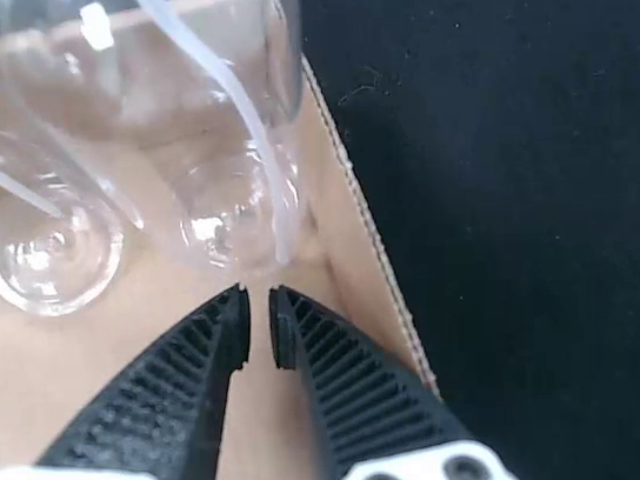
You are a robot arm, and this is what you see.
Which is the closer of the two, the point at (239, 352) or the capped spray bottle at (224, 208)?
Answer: The closer one is the point at (239, 352).
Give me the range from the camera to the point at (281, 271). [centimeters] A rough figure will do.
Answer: Maybe 15cm.
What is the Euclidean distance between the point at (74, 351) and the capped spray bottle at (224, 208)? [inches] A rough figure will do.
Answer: ~2in
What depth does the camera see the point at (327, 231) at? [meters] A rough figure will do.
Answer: Looks like 0.14m.
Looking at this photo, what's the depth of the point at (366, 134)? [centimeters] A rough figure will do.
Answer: Approximately 16cm.
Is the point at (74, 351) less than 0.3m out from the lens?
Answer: Yes
